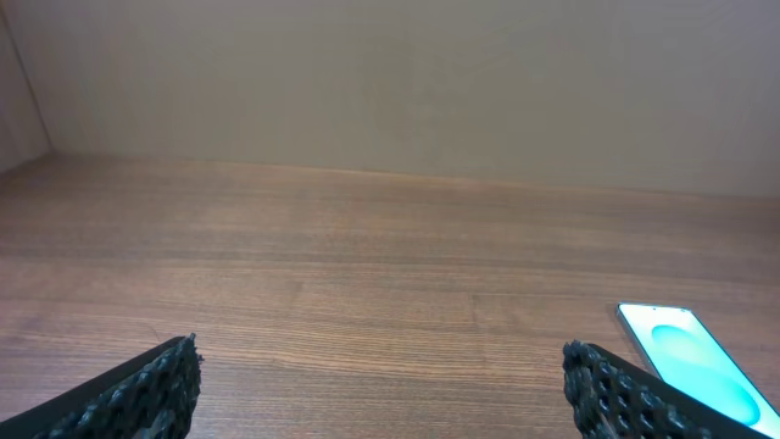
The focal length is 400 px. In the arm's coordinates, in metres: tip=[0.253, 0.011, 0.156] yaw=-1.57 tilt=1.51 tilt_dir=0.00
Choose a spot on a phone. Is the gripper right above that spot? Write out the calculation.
Phone: at (691, 364)
Going straight down, the gripper lands: below the picture
Offset right in the picture ≈ 0.254 m
Offset up in the picture ≈ 0.152 m
Picture right, in the arm's axes = (cos(yaw), sin(yaw)) = (cos(-1.57), sin(-1.57)) = (0.001, -1.000)
Picture up, in the arm's axes = (-sin(yaw), cos(yaw)) = (1.000, 0.001)
Move = offset right * picture right + offset up * picture up = 0.254 * (0.001, -1.000) + 0.152 * (1.000, 0.001) = (0.152, -0.254) m
New position = tip + move = (0.253, 0.011) + (0.152, -0.254) = (0.405, -0.243) m
Distance to move = sqrt(0.152^2 + (-0.254)^2) = 0.296 m
Lined up (within 0.02 m)? 0.296 >= 0.02, so no
